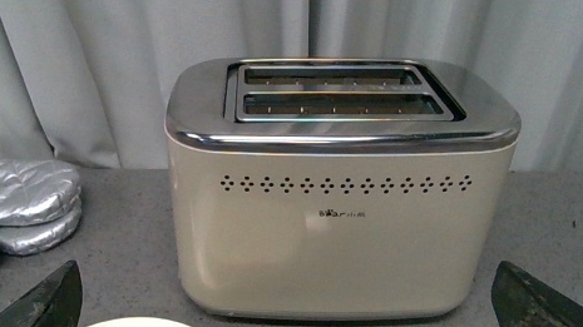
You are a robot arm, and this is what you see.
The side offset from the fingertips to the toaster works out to 5.9 cm to the right.
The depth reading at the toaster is 33.4 cm.
